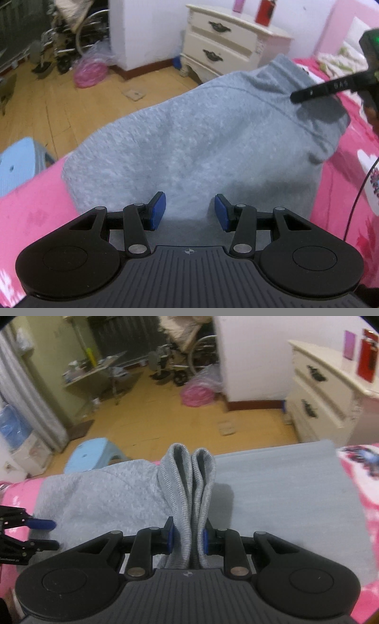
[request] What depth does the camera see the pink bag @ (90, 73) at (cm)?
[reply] 97.9 centimeters
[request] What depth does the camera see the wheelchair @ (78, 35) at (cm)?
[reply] 88.5 centimeters
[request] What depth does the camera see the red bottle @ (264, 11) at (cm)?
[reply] 62.1 centimeters
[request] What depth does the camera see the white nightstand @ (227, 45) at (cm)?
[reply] 82.3 centimeters
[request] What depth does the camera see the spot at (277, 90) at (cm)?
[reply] 22.5 centimeters
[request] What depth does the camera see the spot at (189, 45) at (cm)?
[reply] 99.7 centimeters
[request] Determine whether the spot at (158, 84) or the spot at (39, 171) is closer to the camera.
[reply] the spot at (39, 171)
